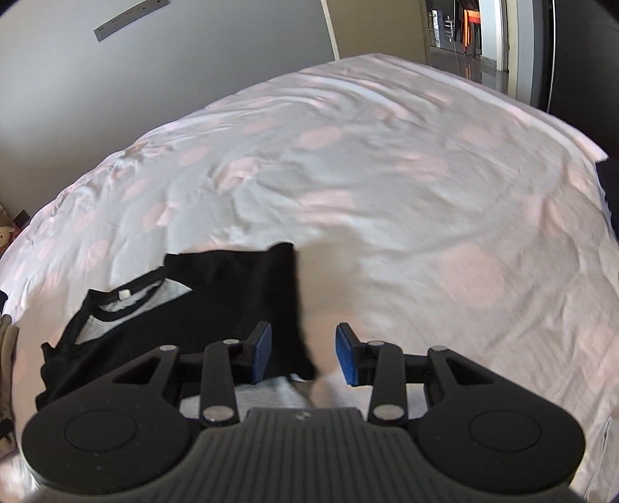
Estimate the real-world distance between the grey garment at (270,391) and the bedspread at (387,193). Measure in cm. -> 25.6 centimeters
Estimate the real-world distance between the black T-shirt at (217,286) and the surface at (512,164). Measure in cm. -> 43.0 centimeters
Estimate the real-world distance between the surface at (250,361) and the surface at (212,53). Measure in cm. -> 165.5 centimeters
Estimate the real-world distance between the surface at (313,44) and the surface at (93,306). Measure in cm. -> 165.0 centimeters
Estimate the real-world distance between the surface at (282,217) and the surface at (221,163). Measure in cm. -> 21.8 centimeters
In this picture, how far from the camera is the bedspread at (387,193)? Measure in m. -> 0.336 meters
